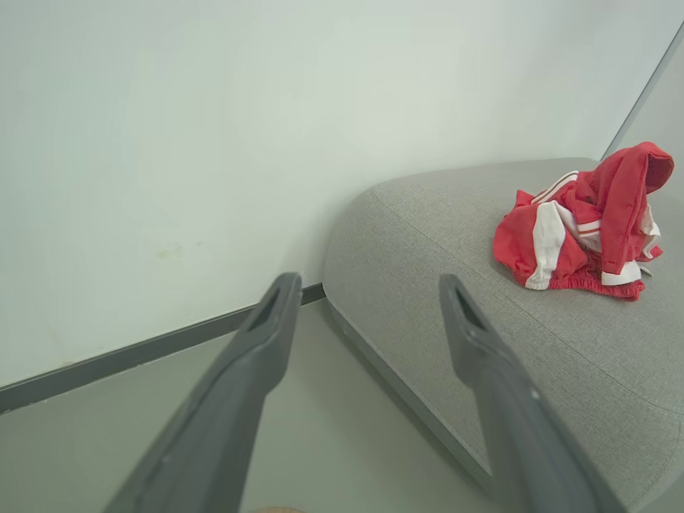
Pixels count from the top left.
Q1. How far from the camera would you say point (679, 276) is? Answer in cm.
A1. 49.0 cm

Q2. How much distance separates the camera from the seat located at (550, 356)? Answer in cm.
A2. 36.7 cm

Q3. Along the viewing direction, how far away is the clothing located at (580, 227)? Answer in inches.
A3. 14.8 in

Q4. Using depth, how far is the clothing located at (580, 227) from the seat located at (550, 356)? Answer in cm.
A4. 15.1 cm

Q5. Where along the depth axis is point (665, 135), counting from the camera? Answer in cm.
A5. 108.2 cm

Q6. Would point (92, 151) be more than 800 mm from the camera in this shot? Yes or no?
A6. No

